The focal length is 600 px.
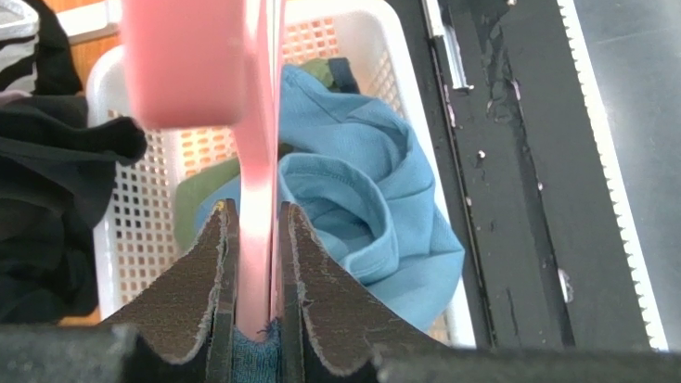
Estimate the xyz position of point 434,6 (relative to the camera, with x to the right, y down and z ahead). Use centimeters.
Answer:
(8.9, -17.9, 58.4)

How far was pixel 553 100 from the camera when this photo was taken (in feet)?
1.830

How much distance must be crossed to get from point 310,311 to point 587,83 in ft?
1.759

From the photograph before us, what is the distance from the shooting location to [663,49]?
1.836 feet

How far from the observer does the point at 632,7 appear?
56.8 centimetres

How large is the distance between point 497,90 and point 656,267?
7.65 inches

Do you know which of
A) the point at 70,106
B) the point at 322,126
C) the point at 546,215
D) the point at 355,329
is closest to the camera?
the point at 355,329

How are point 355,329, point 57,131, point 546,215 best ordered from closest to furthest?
point 355,329 < point 57,131 < point 546,215

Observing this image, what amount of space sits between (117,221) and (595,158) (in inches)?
16.14

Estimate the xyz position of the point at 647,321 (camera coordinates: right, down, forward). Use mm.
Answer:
(243, 103, 525)

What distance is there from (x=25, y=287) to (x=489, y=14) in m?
0.487

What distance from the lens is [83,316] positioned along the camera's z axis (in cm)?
55.1

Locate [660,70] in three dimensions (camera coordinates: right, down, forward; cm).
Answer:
(27.8, -10.7, 55.7)

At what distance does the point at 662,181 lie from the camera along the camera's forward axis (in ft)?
1.778

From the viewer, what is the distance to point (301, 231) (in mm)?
121

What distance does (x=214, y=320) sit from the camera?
0.080 m

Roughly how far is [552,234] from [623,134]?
0.354 ft

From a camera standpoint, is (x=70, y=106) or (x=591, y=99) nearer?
(x=70, y=106)

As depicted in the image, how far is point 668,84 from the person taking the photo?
0.555m

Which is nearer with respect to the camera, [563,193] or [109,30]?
[563,193]

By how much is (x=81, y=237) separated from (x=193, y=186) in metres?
0.111

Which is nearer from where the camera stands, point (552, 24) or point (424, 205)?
point (424, 205)

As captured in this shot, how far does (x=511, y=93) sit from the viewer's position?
56.4 cm
